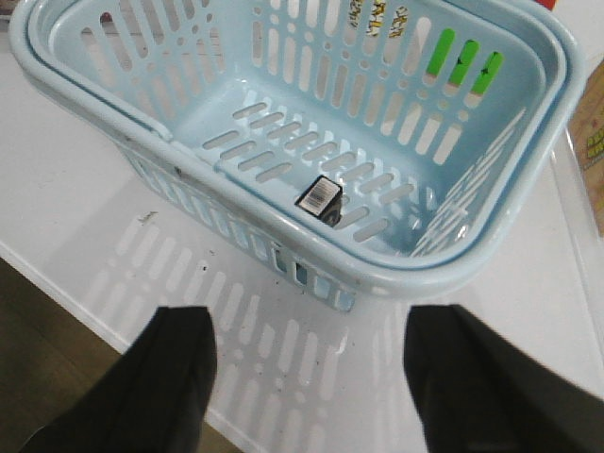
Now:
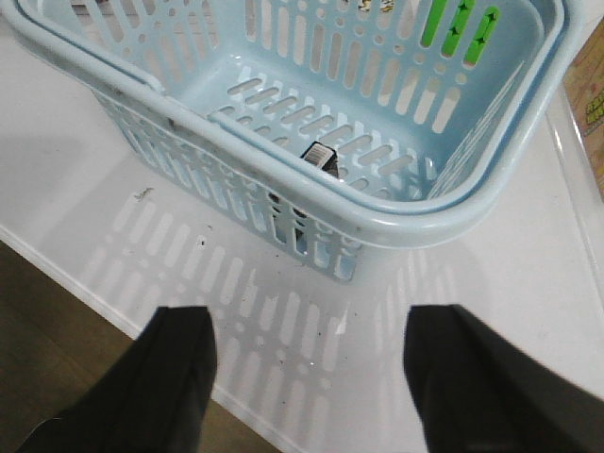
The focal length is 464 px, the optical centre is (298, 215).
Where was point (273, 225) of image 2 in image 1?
[274, 256]
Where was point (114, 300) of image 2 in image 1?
[116, 324]
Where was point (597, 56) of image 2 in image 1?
[599, 91]
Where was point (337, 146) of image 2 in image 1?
[339, 173]
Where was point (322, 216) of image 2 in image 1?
[322, 267]
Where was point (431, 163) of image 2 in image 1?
[432, 195]
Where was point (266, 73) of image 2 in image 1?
[271, 97]
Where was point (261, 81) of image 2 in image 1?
[266, 106]
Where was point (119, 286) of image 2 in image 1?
[121, 310]
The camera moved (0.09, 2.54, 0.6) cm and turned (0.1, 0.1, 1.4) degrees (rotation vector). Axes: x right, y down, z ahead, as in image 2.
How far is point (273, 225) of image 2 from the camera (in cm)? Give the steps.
Same point in image 1: (274, 256)
Lens distortion: small
With the camera's turn undone = (274, 256) rotated by (-0.1, -0.1, -1.4) degrees = (274, 257)
Disparity in y = 257 - 225 = 32 px
Pixels from centre = 257 - 215 = 42 px
Depth = (focal length * move down - pixels from centre * move ahead) / disparity = (464 * 2.54 - 42 * 0.6) / 32 = (1178.56 - 25.2) / 32 = 1153.36 / 32 = 36.0 cm
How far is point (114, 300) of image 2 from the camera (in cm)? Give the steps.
Same point in image 1: (116, 324)
Lens distortion: small
With the camera's turn undone = (116, 324) rotated by (-0.1, -0.1, -1.4) degrees = (118, 329)
Disparity in y = 329 - 300 = 29 px
Pixels from centre = 329 - 215 = 114 px
Depth = (focal length * move down - pixels from centre * move ahead) / disparity = (464 * 2.54 - 114 * 0.6) / 29 = (1178.56 - 68.4) / 29 = 1110.16 / 29 = 38.3 cm
